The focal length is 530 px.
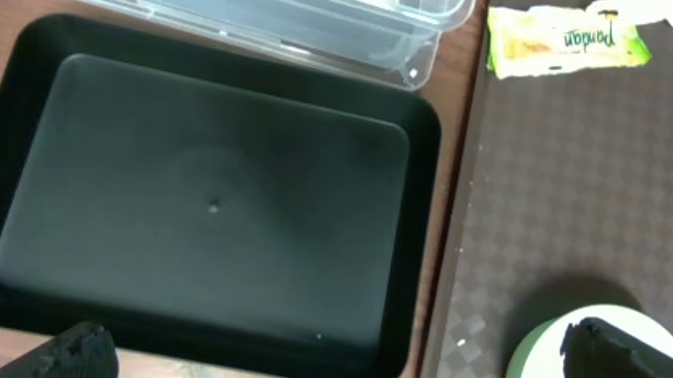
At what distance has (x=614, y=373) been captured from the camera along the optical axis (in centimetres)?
8.1

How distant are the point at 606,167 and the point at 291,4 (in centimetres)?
26.1

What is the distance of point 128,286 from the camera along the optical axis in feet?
1.083

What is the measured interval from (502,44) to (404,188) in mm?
131

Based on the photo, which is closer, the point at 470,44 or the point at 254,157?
the point at 254,157

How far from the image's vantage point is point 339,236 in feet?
1.160

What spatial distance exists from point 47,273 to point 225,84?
0.164 m

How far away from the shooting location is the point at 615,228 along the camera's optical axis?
0.383m

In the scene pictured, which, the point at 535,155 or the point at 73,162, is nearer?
the point at 73,162

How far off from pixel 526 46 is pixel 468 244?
156 millimetres

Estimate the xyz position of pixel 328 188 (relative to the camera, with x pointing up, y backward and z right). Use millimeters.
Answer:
(1, -359, -5)

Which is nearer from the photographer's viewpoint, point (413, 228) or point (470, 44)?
point (413, 228)

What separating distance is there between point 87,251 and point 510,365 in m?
0.281

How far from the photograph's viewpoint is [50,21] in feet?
1.047

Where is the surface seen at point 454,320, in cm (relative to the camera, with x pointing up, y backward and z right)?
(-8.7, -35.4, 7.9)

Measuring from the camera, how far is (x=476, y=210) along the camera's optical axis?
14.59 inches

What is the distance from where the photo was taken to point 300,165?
0.359 metres

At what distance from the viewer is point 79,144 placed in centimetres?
34.0

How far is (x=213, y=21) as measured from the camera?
0.361 metres

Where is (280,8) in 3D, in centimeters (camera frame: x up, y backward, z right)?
(11.0, -31.6, -3.5)

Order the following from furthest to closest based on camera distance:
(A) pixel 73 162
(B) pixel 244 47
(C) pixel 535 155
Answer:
(C) pixel 535 155 > (B) pixel 244 47 > (A) pixel 73 162

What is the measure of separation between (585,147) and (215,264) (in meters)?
0.281

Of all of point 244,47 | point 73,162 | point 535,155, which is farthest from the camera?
point 535,155
